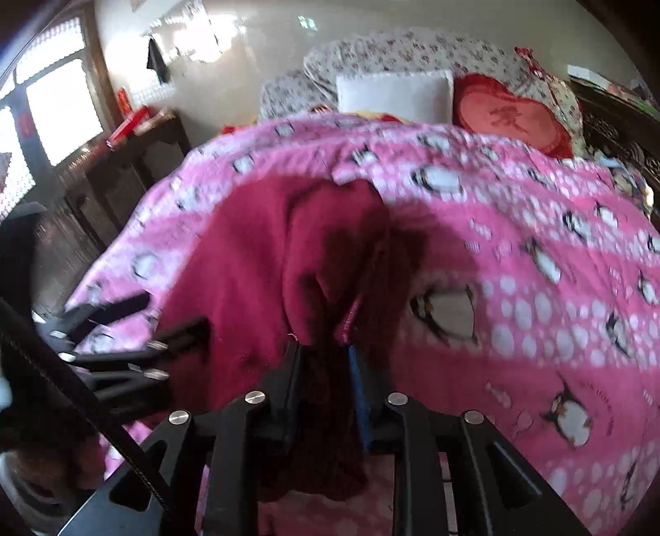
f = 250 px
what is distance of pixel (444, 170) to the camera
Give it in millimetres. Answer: 227
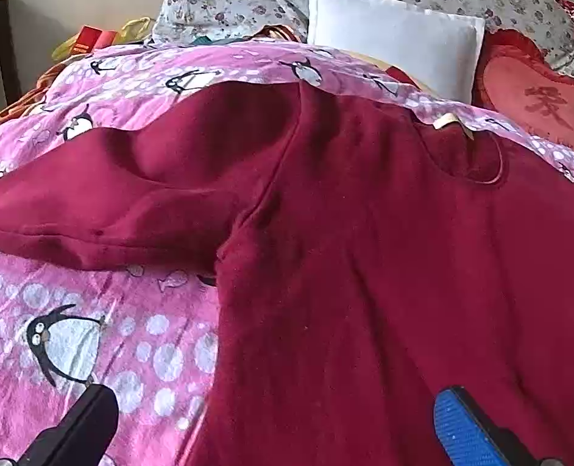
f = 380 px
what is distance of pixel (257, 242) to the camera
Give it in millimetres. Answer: 225
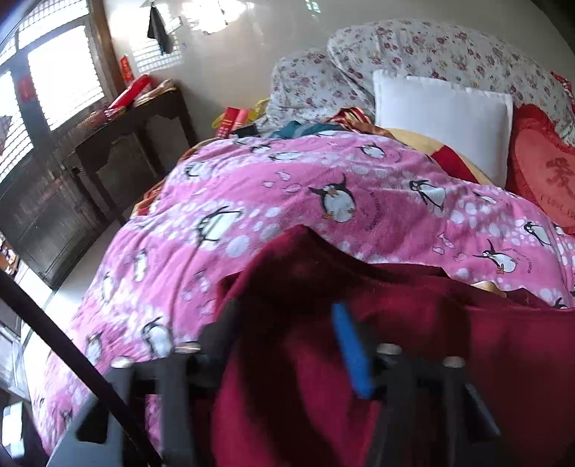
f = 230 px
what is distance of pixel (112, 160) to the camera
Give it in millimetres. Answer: 1636
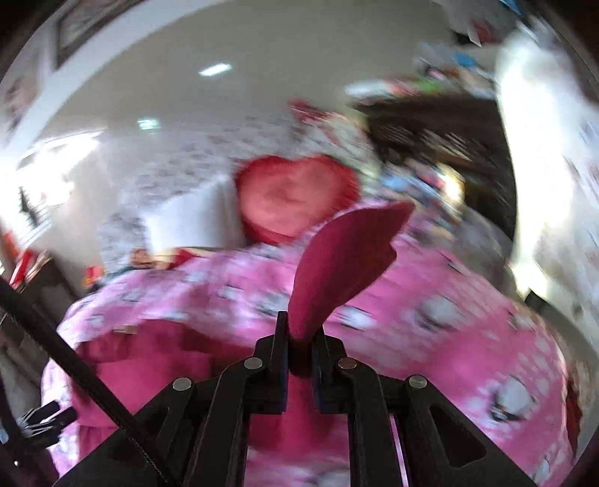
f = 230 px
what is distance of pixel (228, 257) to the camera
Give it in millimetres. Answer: 524
